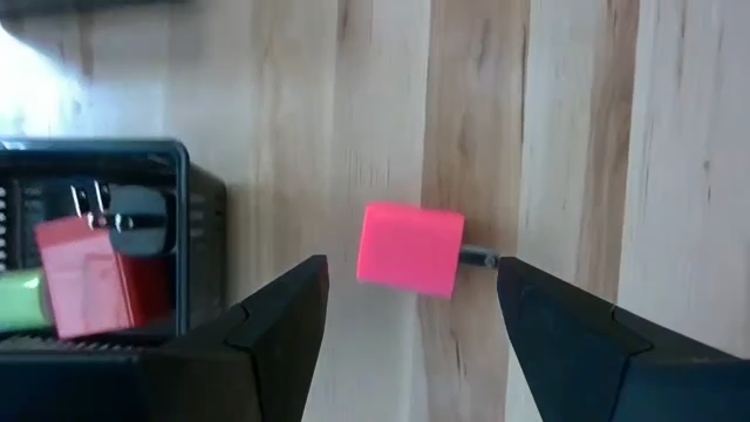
Which side edge of the image is the green charger block at (x=25, y=312) not nearer to than the pink block at (x=410, y=245), right or left?
=> right
Which would be the incorrect pick if the instruction was 'take the one on the right in this view', the green charger block at (x=25, y=312) or the pink block at (x=410, y=245)?
=> the green charger block
A caption banner slides in from one edge of the photo. From which edge, top or bottom, must it come to cover the green charger block at (x=25, y=312) before the pink block at (x=410, y=245)?
=> bottom
